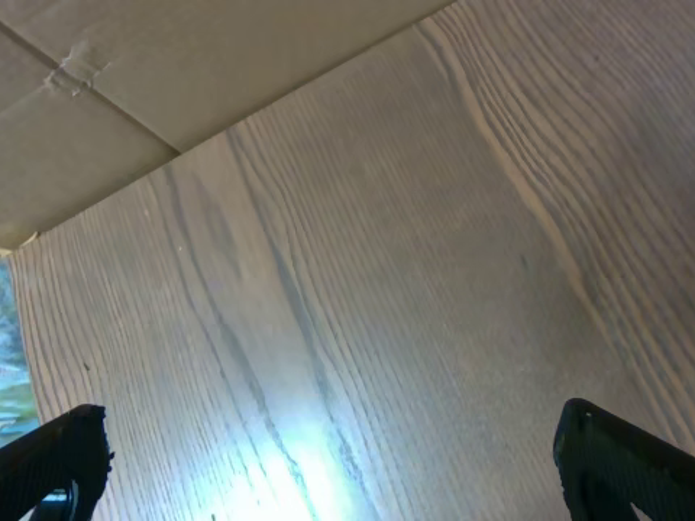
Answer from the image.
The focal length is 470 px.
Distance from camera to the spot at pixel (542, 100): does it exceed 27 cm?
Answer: yes
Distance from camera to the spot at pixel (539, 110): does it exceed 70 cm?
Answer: no
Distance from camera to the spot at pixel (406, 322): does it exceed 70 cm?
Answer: no
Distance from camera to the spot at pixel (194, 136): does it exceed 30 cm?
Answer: yes
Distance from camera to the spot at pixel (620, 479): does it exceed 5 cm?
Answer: yes
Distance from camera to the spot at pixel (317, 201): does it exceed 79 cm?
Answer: no
